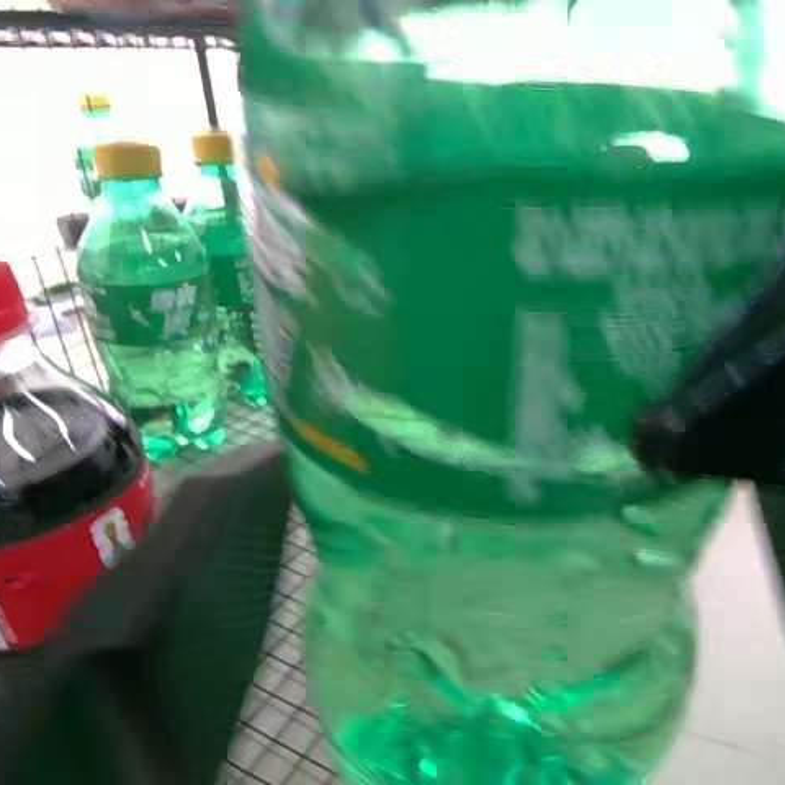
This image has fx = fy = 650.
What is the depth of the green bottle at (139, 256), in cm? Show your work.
Physical span ≈ 15.2 cm
Edge pixels: (112, 142), (185, 444)
Span in pixels = √((185 − 112)² + (444 − 142)²) = 311 px
Depth = focal length × physical span / span in pixels = 650 × 15.2 / 311 = 31.8 cm
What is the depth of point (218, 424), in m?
0.36
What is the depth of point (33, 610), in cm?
16.5
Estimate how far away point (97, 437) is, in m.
0.17
